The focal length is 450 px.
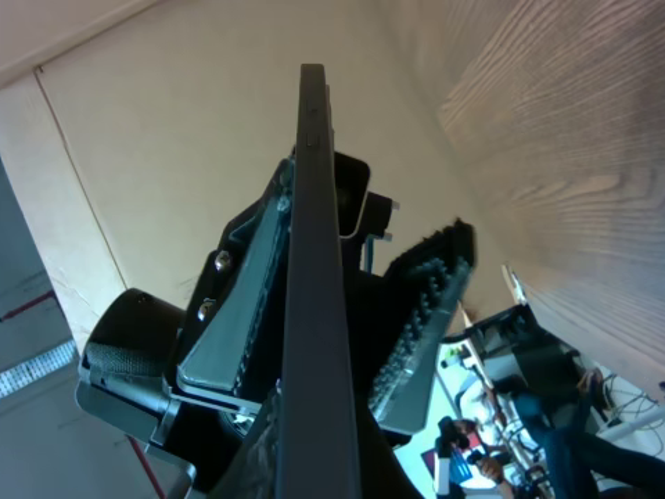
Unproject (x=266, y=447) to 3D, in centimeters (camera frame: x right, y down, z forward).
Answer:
(-1.0, 3.0, 6.8)

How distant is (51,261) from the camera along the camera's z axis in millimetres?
826

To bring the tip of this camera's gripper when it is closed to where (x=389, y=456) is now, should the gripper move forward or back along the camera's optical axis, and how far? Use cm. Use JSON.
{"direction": "back", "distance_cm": 2.7}

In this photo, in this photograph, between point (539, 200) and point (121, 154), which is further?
point (121, 154)

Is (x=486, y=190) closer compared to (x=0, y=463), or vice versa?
(x=486, y=190)

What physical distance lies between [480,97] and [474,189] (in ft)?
0.822

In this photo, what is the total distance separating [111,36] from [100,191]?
0.280 m

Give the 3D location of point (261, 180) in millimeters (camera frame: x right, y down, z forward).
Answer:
(-130, -125, 818)

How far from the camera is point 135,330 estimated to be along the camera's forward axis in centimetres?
23.2

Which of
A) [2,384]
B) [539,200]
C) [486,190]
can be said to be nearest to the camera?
[539,200]

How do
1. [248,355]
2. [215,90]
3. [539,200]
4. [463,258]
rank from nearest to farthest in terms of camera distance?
[463,258] < [248,355] < [539,200] < [215,90]

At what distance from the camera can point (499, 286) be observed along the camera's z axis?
889mm

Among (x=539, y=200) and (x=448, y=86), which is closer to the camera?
(x=539, y=200)

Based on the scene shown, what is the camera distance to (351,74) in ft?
2.697

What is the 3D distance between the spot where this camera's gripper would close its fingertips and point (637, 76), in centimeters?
31.2

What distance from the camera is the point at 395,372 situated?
148 mm

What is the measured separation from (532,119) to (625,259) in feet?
0.532

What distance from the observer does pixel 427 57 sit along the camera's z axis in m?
0.684

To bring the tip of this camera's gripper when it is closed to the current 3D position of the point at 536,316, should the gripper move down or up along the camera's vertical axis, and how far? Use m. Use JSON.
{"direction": "down", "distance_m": 0.086}

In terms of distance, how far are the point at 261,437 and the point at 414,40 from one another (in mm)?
744

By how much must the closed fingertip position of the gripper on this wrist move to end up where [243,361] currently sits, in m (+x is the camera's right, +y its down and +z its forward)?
(-0.030, 0.004, 0.061)

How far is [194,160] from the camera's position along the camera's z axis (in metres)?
0.816

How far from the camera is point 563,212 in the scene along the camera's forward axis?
19.45 inches

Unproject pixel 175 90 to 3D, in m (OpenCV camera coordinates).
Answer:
(-0.284, -0.287, 0.807)

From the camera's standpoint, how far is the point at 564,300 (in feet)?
2.044

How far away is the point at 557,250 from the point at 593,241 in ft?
0.345

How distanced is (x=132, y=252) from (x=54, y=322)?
5.599ft
